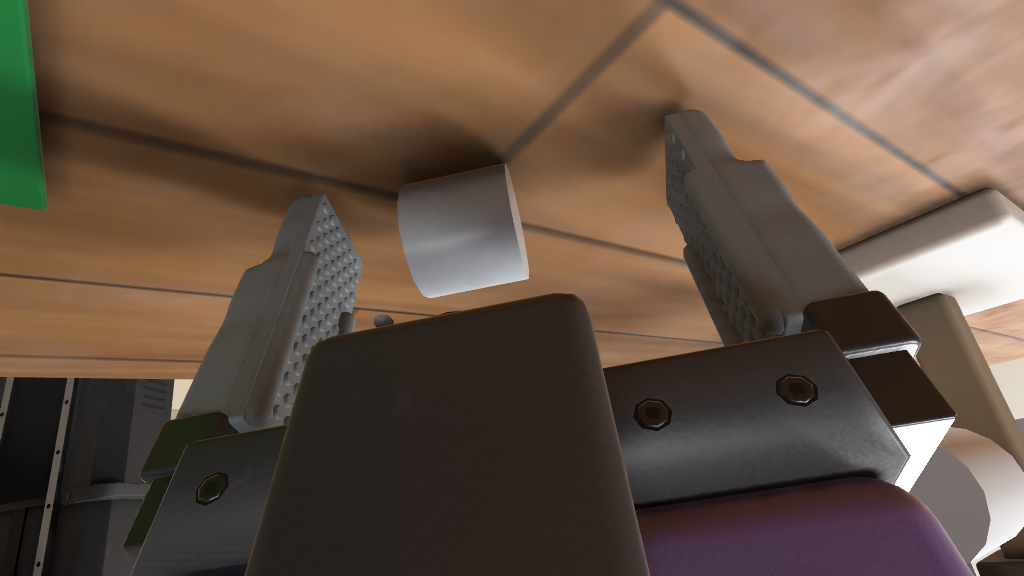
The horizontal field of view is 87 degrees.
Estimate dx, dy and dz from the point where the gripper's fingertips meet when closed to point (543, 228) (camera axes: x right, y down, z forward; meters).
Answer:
(0.015, 0.005, 0.042)

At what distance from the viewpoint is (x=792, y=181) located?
19.2 centimetres

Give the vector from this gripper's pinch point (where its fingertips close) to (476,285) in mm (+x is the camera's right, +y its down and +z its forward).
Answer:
(-7, 26, -4)

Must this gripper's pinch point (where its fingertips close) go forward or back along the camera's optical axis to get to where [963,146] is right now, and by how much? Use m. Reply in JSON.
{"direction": "forward", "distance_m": 0.030}

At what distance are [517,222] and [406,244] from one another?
0.033m

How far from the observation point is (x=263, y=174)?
146mm

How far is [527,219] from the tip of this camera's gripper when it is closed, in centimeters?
3.5

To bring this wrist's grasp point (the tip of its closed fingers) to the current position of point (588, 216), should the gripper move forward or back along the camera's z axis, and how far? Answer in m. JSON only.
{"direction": "forward", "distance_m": 0.038}

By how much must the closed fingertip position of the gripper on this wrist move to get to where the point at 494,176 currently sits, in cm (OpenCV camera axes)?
(-0.1, -0.3, -1.2)

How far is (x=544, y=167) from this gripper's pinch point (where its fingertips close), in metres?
0.018

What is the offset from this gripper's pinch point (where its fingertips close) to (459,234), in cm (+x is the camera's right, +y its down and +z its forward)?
(-1.0, 1.3, -1.5)

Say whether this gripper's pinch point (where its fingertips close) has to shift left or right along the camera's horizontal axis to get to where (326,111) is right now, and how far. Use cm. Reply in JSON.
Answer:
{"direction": "left", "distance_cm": 4.1}

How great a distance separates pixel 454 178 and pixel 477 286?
0.101 ft

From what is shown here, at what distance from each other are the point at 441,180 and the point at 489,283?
32 millimetres

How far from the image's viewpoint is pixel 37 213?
0.148 m

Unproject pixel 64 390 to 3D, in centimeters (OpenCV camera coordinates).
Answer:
(-56.0, 12.8, 67.2)

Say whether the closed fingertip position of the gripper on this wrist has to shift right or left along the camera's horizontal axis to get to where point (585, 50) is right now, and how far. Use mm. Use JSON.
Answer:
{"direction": "right", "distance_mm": 20}

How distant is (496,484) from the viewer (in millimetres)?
42

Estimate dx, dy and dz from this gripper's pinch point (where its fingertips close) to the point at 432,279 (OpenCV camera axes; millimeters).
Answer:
(-18, 24, -10)

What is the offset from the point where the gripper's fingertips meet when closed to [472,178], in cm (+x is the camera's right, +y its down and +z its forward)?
(-0.7, -0.3, -1.0)
